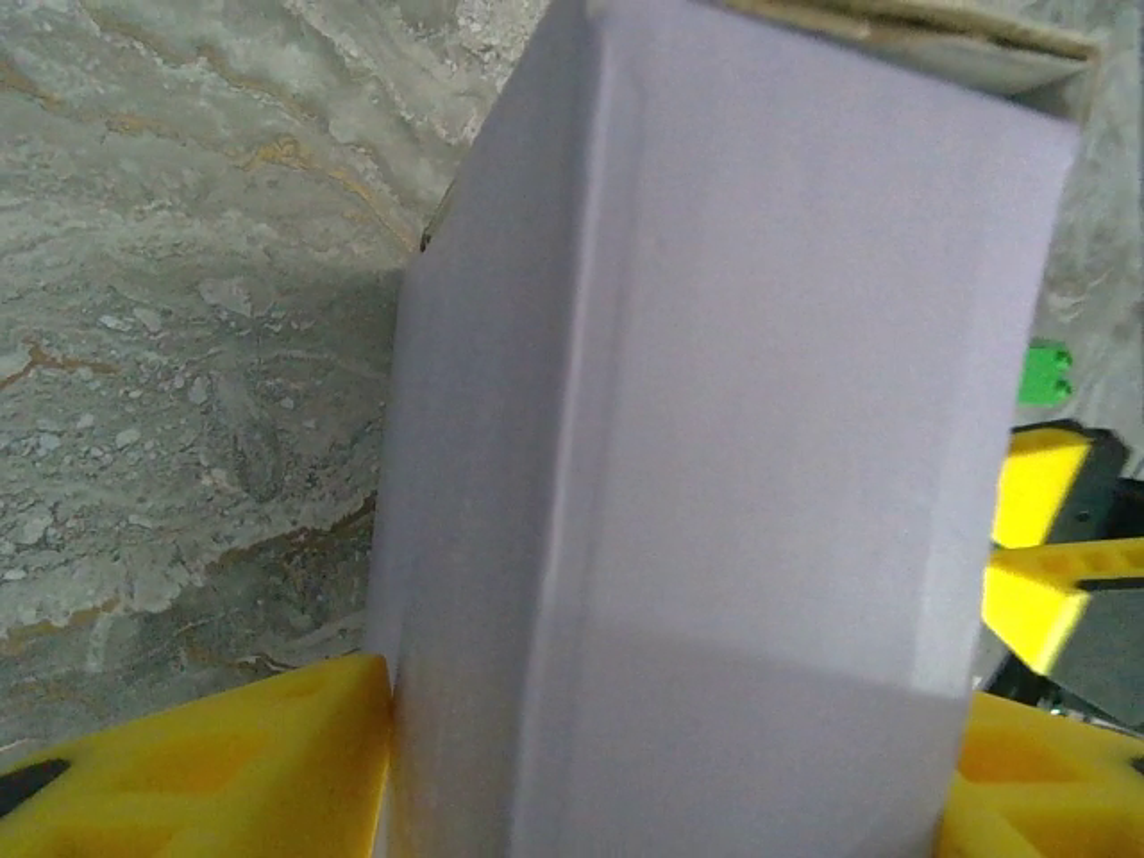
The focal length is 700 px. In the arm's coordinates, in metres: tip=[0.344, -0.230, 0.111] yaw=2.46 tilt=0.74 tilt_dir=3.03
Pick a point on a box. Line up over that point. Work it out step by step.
Box: at (715, 412)
Spot straight below the gripper: (355, 557)
Gap right in the image ≈ -0.019 m (measured in the arm's xy plane; from this camera angle, the point appears right of the landing spot)
Gap up in the image ≈ 0.039 m
Image right, in the arm's axes = (cos(yaw), sin(yaw)) = (cos(2.46), sin(2.46)) = (-0.777, 0.630)
Image up, in the arm's axes = (-sin(yaw), cos(yaw)) = (-0.630, -0.777)
Move = gap right · image right + gap up · image up = -0.019 · (-0.777, 0.630) + 0.039 · (-0.630, -0.777) = (-0.010, -0.042) m
New position = tip + move = (0.344, -0.230) + (-0.010, -0.042) = (0.334, -0.272) m
Distance to move = √((-0.010)² + (-0.042)²) = 0.043 m
Lined up already (within 0.02 m)? 0.043 ≥ 0.02, so no
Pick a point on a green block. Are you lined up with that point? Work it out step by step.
Green block: at (1046, 376)
Spot straight below the gripper: (355, 557)
Gap right in the image ≈ 0.371 m
Gap up in the image ≈ 0.043 m
Image right, in the arm's axes = (cos(yaw), sin(yaw)) = (cos(2.46), sin(2.46)) = (-0.777, 0.630)
Image up, in the arm's axes = (-sin(yaw), cos(yaw)) = (-0.630, -0.777)
Move = gap right · image right + gap up · image up = 0.371 · (-0.777, 0.630) + 0.043 · (-0.630, -0.777) = (-0.315, 0.200) m
New position = tip + move = (0.344, -0.230) + (-0.315, 0.200) = (0.029, -0.030) m
Distance to move = √((-0.315)² + 0.200²) = 0.373 m
Lined up (within 0.02 m)? 0.373 ≥ 0.02, so no
